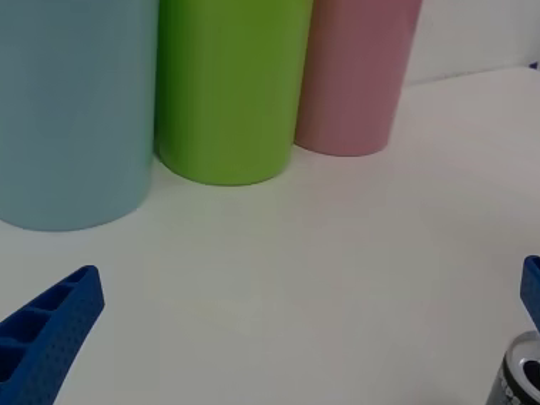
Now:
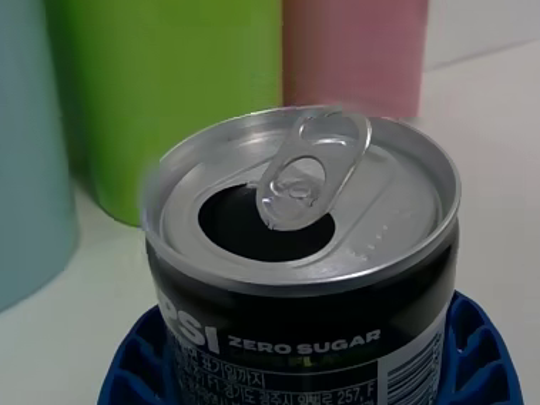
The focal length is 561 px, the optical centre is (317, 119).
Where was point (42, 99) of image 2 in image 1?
[150, 91]
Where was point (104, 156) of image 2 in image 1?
[174, 129]
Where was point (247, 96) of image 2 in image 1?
[278, 102]
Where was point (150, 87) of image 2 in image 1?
[216, 90]
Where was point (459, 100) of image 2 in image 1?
[428, 113]
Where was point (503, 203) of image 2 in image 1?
[443, 195]
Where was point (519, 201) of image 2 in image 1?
[454, 196]
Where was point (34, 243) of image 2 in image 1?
[132, 183]
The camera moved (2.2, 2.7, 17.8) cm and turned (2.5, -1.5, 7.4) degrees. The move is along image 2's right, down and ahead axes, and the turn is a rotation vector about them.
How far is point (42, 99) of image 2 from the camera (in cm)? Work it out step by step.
Same point in image 1: (150, 91)
Lens distortion: small
Corrected for the turn = (150, 91) rotated by (-2.5, 1.5, -7.4) degrees = (165, 136)
Disparity in x = 165 - 42 = 123 px
Pixels from centre = 165 - 317 = -152 px
Depth = (focal length * move right - pixels from centre * move ahead) / disparity = (561 * 2.2 - (-152) * 17.8) / 123 = (1234.2 - (-2705.6)) / 123 = 3939.8 / 123 = 32.0 cm
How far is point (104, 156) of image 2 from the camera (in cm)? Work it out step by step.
Same point in image 1: (174, 129)
Lens distortion: small
Corrected for the turn = (174, 129) rotated by (-2.5, 1.5, -7.4) degrees = (193, 171)
Disparity in x = 193 - 104 = 89 px
Pixels from centre = 193 - 317 = -124 px
Depth = (focal length * move right - pixels from centre * move ahead) / disparity = (561 * 2.2 - (-124) * 17.8) / 89 = (1234.2 - (-2207.2)) / 89 = 3441.4 / 89 = 38.7 cm
